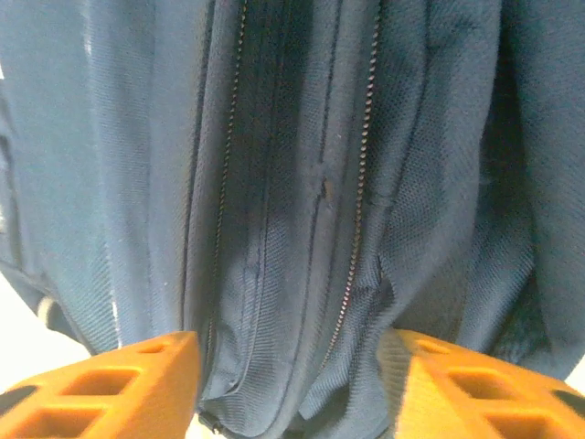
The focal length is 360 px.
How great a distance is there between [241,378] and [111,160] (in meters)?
0.087

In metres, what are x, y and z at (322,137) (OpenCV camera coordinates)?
(0.008, -0.019, 0.085)

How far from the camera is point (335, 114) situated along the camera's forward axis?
0.270ft

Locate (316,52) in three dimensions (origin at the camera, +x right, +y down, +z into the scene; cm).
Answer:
(0.6, -3.6, 7.9)

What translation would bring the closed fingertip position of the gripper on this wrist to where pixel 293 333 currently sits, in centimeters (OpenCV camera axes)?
(0.0, 0.2, 1.7)

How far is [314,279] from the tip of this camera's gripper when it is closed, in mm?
19

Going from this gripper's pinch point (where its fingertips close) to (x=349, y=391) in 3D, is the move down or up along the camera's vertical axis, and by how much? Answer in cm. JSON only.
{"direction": "down", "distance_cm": 2.3}

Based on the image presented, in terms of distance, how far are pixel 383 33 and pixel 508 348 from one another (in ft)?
0.298

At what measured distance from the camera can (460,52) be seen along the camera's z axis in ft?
0.248

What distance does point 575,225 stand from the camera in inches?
3.14

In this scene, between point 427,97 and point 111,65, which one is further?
point 111,65

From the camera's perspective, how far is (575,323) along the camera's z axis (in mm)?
87

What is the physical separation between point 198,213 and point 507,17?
84 mm

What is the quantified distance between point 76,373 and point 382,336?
0.068m

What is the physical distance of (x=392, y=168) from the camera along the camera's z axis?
0.087m

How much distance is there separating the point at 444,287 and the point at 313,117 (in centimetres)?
5.8

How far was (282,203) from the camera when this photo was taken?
0.321 ft

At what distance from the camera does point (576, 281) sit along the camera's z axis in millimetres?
83

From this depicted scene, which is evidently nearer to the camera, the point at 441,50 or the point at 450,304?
the point at 441,50

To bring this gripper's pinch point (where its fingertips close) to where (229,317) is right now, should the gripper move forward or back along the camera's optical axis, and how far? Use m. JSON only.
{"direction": "forward", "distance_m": 0.025}

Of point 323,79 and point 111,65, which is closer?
point 323,79

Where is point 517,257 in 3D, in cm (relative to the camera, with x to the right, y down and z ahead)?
(6.1, 1.1, 9.6)

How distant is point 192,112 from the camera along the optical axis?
0.089 m

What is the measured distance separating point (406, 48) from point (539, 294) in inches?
2.81

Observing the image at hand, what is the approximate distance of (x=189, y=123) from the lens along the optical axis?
90 mm
